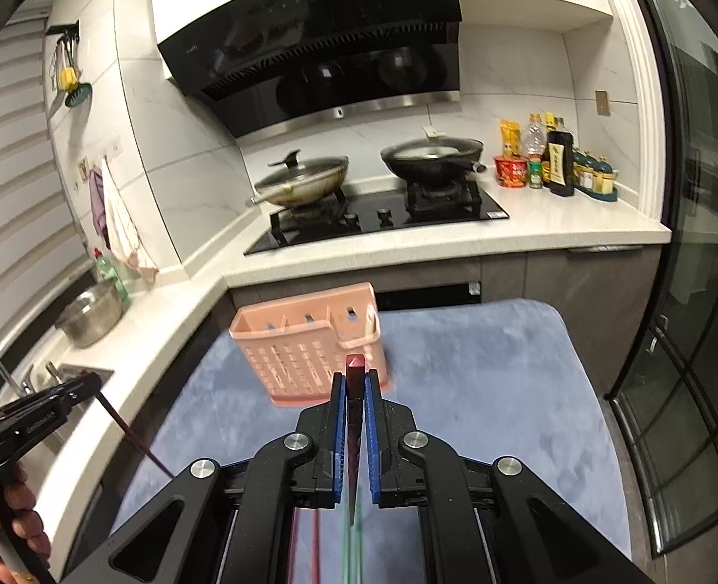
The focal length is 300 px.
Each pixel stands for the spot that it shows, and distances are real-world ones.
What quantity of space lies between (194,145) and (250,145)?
326mm

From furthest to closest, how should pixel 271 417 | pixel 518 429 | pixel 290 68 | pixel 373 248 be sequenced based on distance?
pixel 290 68 → pixel 373 248 → pixel 271 417 → pixel 518 429

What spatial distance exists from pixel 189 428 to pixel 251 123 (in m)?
1.070

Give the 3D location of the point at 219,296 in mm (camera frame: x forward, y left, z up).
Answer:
(758, 376, -9)

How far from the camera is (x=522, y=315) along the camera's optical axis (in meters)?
0.477

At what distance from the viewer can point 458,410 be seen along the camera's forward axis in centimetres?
36.1

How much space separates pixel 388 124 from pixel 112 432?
1256 mm

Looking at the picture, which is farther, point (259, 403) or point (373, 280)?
point (373, 280)

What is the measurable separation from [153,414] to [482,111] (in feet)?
4.586

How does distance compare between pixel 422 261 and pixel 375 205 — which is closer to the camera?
pixel 422 261

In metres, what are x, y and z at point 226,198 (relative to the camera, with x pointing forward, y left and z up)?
(1.053, 0.507, 0.367)

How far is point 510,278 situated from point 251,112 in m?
1.046

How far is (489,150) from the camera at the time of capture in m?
1.036

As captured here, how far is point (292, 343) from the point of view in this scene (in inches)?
14.12

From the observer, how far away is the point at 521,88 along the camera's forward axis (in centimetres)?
86.4

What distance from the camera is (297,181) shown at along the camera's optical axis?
0.825 m

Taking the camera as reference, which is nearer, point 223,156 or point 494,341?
point 494,341

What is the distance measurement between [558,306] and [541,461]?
59.0 centimetres

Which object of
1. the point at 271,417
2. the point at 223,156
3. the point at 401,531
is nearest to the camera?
the point at 401,531

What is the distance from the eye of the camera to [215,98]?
0.849m

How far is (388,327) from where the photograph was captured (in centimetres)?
53.5

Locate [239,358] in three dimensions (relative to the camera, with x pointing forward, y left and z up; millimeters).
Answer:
(550, 234, -128)

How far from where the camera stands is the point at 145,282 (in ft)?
2.742
